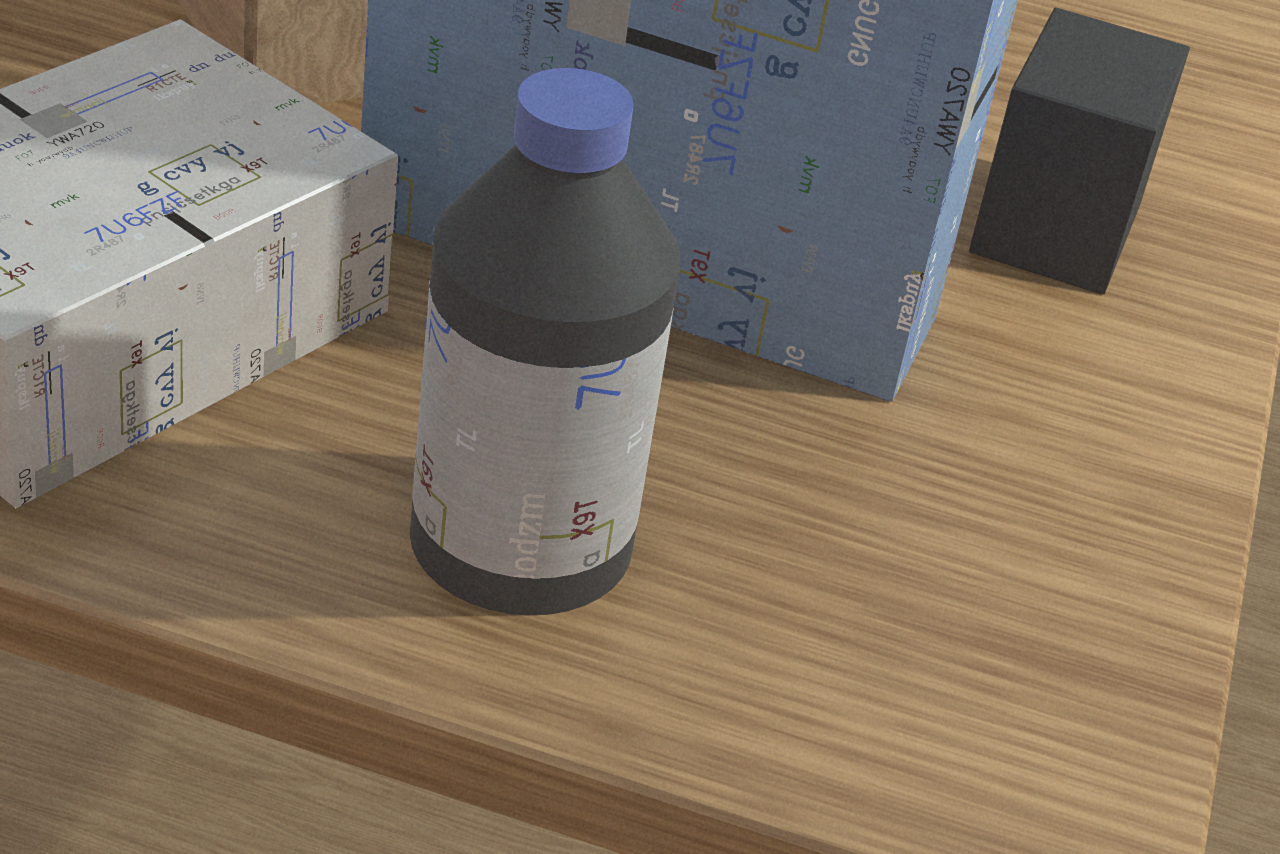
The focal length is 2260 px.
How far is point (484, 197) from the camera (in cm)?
59.6
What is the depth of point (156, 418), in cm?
69.1
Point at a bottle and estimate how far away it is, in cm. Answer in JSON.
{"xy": [543, 359], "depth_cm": 59.6}
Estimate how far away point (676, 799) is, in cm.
60.9
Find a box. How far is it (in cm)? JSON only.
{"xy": [1077, 149], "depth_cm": 78.9}
